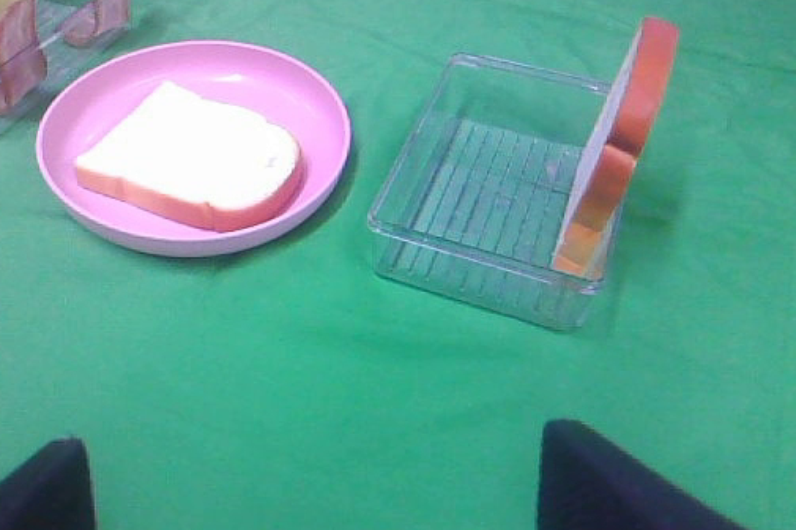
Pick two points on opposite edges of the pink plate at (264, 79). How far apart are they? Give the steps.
True span ≈ 20.1 cm
Edges: (37, 149), (347, 149)
Span in the image = 347 − 37 = 310 px
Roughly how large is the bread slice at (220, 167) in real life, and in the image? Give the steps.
True span ≈ 12.9 cm
Edges: (113, 128), (292, 194)
Span in the image = √((292 − 113)² + (194 − 128)²) = 191 px
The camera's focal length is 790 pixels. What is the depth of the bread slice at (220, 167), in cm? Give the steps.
Depth = focal length × true span / span in the image = 790 × 12.9 / 191 = 53.4 cm
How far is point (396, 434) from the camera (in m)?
0.40
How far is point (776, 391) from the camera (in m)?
0.42
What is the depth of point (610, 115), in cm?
42.4
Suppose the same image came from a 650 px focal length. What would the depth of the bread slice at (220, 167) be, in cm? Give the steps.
Depth = focal length × true span / span in the image = 650 × 12.9 / 191 = 43.9 cm
